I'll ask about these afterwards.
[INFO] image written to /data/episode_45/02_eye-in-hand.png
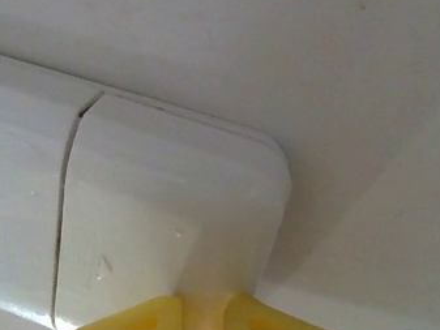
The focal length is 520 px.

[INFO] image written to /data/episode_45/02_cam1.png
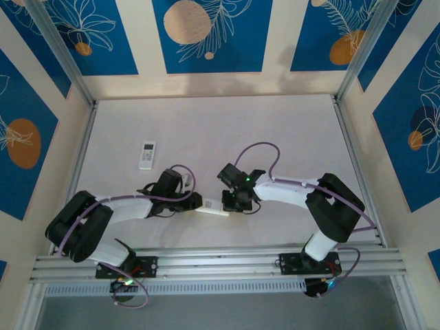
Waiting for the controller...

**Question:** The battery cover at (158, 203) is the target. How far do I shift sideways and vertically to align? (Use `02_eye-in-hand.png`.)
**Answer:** left 0.7 cm, then up 2.5 cm

